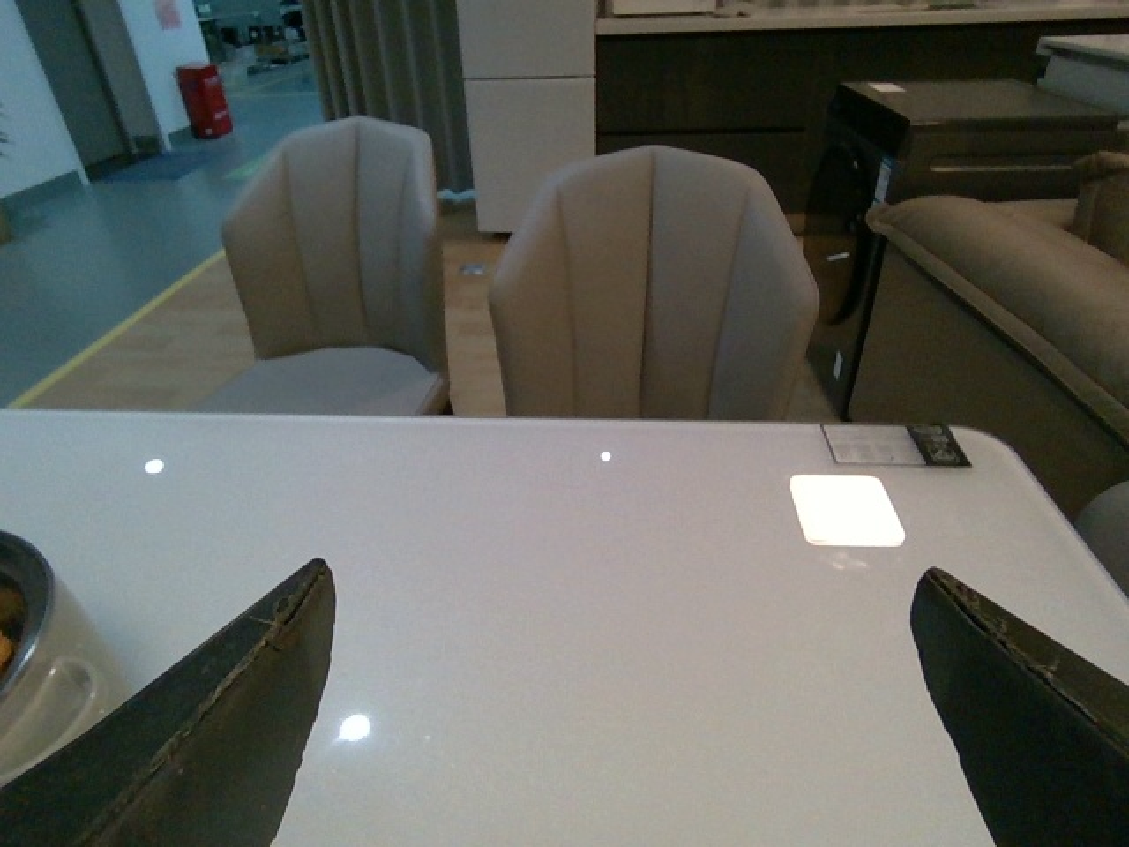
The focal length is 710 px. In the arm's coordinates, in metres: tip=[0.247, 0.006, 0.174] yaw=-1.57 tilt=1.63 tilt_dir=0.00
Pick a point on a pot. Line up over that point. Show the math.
Pot: pixel (60, 680)
Going straight down, the gripper lands: below the image
Offset right in the image ≈ -0.282 m
Offset up in the image ≈ 0.189 m
Image right, in the arm's axes = (cos(yaw), sin(yaw)) = (cos(-1.57), sin(-1.57)) = (0.001, -1.000)
Image up, in the arm's axes = (-sin(yaw), cos(yaw)) = (1.000, 0.001)
Move = offset right × image right + offset up × image up = -0.282 × (0.001, -1.000) + 0.189 × (1.000, 0.001) = (0.189, 0.282) m
Goal = tip + move = (0.247, 0.006) + (0.189, 0.282) = (0.436, 0.288) m
Distance to move = √(0.189² + 0.282²) = 0.339 m
Already lined up (within 0.02 m)? 0.339 ≥ 0.02, so no
